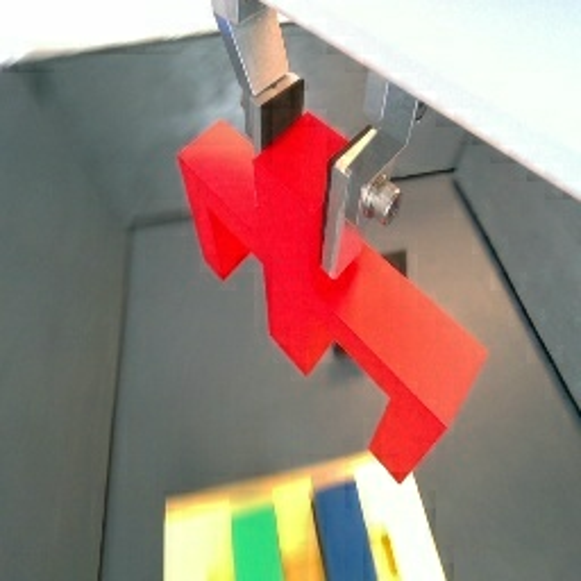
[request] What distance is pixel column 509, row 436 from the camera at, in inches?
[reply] Roughly 15.7 in from the viewpoint.
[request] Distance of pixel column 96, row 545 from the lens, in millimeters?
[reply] Estimated at 346 mm.
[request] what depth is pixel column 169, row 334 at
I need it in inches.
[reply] About 18.6 in from the camera.
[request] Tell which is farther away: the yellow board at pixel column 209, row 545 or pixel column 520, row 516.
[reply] That would be pixel column 520, row 516.
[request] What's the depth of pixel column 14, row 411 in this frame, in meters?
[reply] Looks like 0.330 m.
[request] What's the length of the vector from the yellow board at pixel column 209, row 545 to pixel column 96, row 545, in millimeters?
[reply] It comes to 128 mm.
